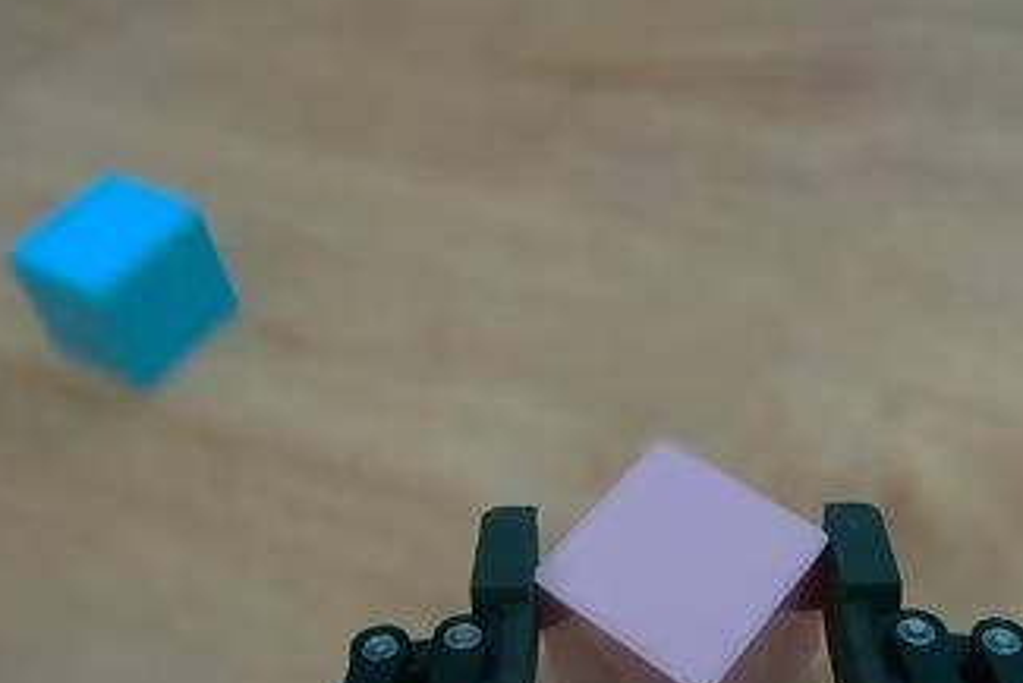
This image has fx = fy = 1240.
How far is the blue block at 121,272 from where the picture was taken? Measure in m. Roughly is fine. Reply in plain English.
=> The blue block at 121,272 appears at a camera distance of 0.25 metres.
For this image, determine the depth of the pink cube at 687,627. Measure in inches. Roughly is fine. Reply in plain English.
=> Relative to the camera, the pink cube at 687,627 sits at a depth of 6 inches.
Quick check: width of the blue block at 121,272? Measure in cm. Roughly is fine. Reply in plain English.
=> Measured across, the blue block at 121,272 comes to 4 centimetres.
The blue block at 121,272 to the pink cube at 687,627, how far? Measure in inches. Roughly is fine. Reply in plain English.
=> The blue block at 121,272 and the pink cube at 687,627 are 6 inches apart.
